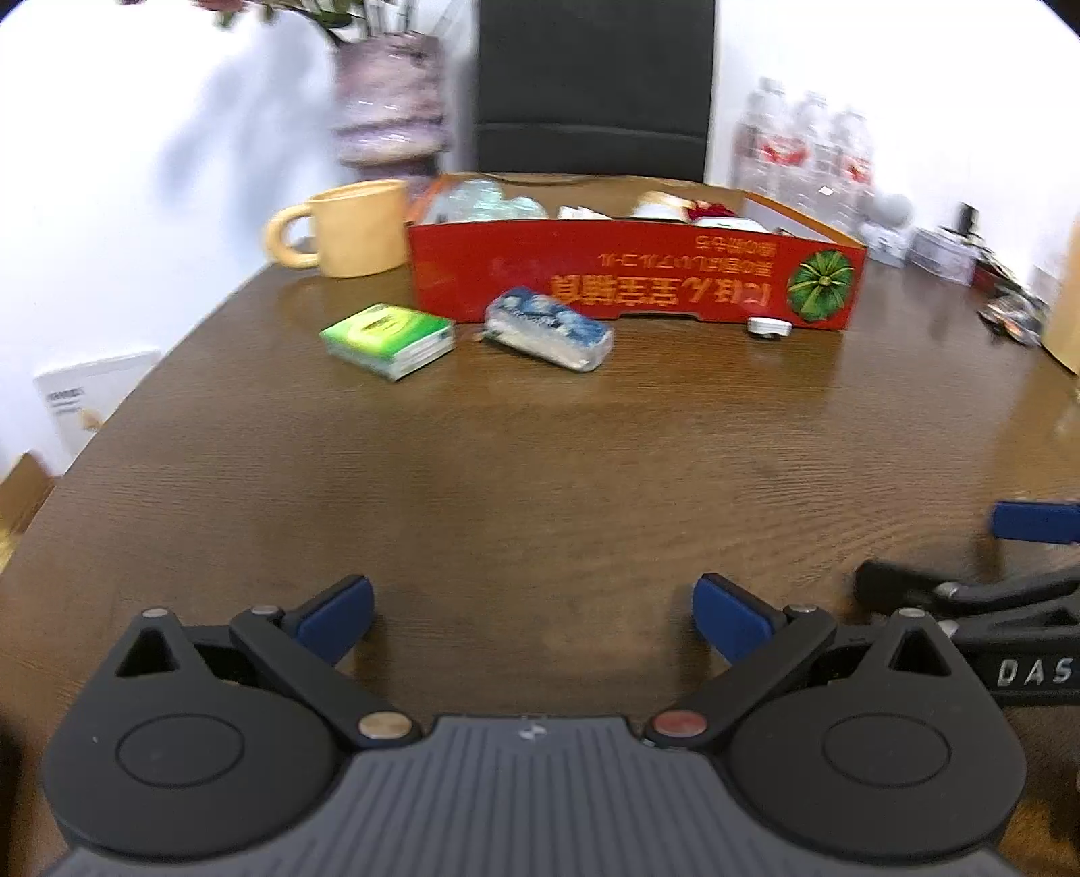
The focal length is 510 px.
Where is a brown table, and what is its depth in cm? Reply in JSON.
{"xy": [541, 459], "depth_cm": 21.1}
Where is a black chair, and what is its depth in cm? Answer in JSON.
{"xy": [595, 88], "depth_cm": 40.9}
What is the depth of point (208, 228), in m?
0.561
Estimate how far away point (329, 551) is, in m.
0.170
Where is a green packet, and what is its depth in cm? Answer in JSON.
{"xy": [389, 338], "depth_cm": 26.1}
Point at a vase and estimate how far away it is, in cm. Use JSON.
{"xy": [392, 95], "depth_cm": 39.7}
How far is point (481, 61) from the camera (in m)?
0.389
